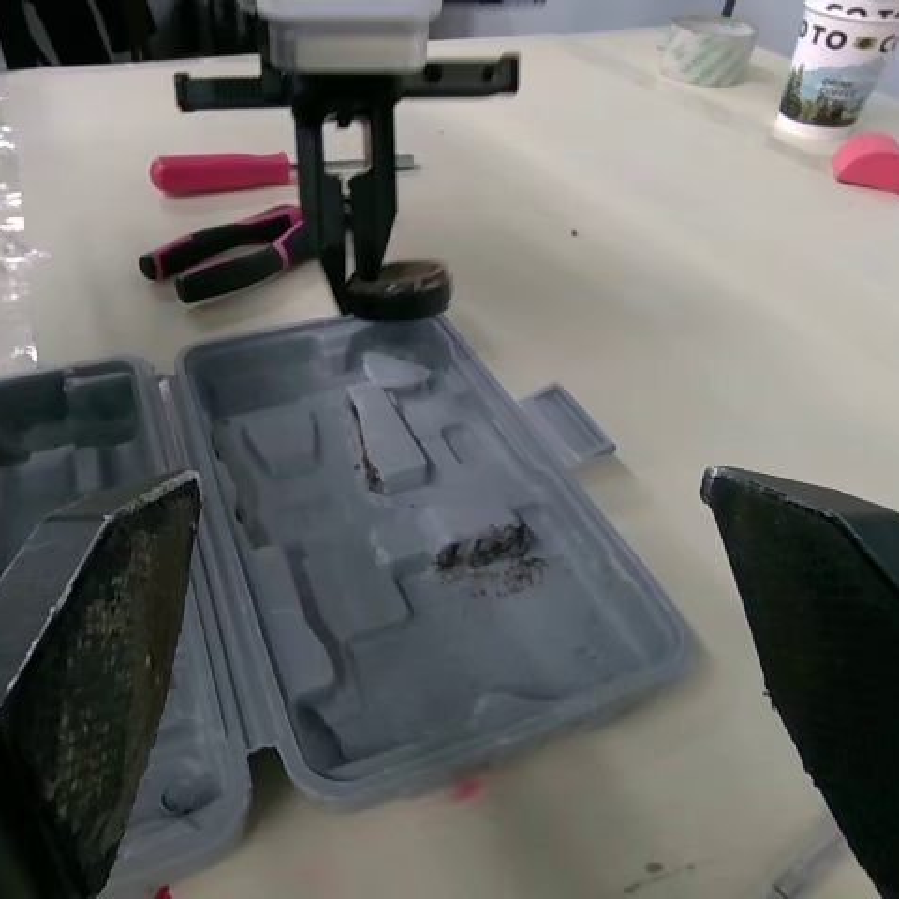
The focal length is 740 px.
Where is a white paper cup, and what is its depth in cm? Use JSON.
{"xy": [858, 66], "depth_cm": 50.5}
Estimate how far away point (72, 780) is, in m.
0.063
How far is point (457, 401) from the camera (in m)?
0.296
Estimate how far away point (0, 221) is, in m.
0.447
